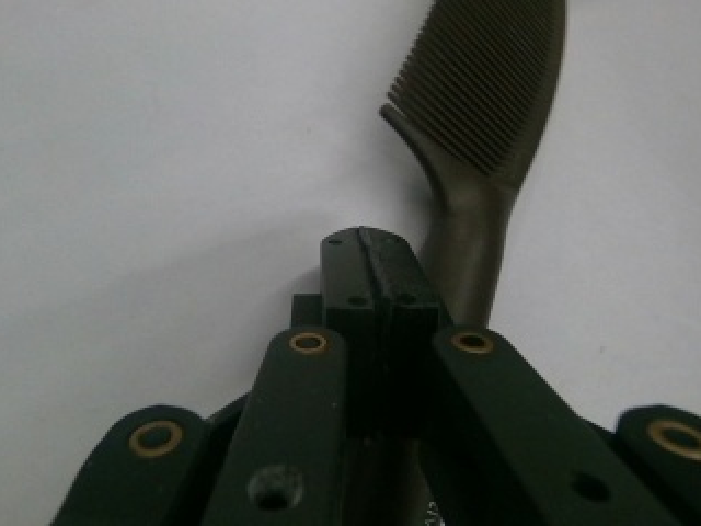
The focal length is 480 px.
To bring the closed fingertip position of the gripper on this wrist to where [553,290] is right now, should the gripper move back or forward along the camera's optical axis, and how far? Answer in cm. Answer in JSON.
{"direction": "forward", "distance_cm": 2.6}

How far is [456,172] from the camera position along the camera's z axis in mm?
109

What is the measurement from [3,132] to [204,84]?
46 millimetres

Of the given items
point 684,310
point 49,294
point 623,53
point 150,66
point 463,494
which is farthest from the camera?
point 623,53

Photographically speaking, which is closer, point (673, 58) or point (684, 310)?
point (684, 310)

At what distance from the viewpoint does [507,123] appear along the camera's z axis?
0.122m

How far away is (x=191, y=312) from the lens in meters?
0.101

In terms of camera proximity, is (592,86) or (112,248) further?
(592,86)

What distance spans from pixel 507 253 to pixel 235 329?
7.8cm

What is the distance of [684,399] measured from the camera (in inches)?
5.71

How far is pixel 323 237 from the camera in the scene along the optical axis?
0.382ft

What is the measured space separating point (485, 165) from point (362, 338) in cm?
5.9

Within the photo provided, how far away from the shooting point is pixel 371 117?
13.1cm

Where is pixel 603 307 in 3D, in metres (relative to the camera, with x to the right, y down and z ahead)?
(0.073, 0.013, 0.143)

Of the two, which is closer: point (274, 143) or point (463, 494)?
point (463, 494)

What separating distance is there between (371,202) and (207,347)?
0.055 meters

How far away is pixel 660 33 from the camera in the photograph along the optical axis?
18.8 centimetres

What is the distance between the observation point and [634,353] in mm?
143

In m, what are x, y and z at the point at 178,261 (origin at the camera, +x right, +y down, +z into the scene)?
(-0.038, 0.000, 0.102)

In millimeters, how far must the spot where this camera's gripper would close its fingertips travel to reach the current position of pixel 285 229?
19

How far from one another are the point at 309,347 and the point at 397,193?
0.065m

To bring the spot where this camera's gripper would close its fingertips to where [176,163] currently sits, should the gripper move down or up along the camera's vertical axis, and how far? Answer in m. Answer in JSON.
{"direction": "up", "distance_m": 0.025}

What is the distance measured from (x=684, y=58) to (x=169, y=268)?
20.3cm

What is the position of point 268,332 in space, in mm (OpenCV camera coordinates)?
(-19, 15, 105)

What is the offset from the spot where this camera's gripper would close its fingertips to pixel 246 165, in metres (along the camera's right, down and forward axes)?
(-0.026, -0.026, 0.002)

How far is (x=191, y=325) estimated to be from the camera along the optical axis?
100mm

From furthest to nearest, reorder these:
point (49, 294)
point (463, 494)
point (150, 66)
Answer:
point (150, 66) → point (49, 294) → point (463, 494)
